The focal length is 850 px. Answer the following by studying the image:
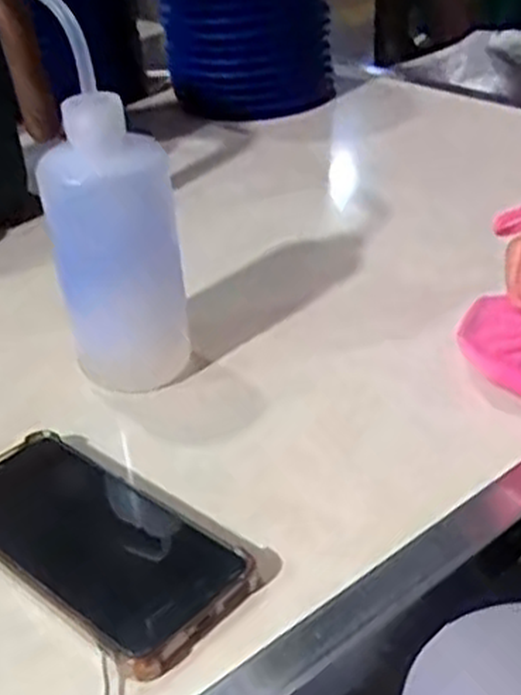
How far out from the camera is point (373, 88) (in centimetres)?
93.5

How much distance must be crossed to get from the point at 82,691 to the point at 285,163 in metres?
0.574

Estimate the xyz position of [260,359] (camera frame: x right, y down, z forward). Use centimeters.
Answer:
(0.0, 0.8, 54.2)

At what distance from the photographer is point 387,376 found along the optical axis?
0.517m

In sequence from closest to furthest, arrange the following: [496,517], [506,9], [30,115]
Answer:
[496,517] < [30,115] < [506,9]

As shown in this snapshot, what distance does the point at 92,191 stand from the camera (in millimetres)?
451

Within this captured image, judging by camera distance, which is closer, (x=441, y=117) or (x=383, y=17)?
(x=441, y=117)

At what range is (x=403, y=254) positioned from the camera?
2.093 ft

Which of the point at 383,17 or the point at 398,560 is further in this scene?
the point at 383,17

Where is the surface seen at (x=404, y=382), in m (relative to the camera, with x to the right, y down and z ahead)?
(0.086, 0.021, 0.511)

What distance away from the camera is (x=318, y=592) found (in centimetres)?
37.3

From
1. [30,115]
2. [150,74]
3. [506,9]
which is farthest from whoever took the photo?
[506,9]

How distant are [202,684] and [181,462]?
140 millimetres

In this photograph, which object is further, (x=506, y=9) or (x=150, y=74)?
(x=506, y=9)

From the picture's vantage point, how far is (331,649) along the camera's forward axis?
348mm

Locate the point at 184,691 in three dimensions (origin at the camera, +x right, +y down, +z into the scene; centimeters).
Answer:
(-3.1, 14.0, 33.3)

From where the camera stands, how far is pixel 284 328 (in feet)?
1.882

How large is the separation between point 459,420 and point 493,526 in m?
0.084

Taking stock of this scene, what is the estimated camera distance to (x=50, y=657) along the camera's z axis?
1.143 feet

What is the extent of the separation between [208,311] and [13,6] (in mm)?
280

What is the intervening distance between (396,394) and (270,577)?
162 millimetres

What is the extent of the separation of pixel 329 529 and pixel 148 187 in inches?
8.35

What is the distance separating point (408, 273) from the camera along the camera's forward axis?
61.6 cm
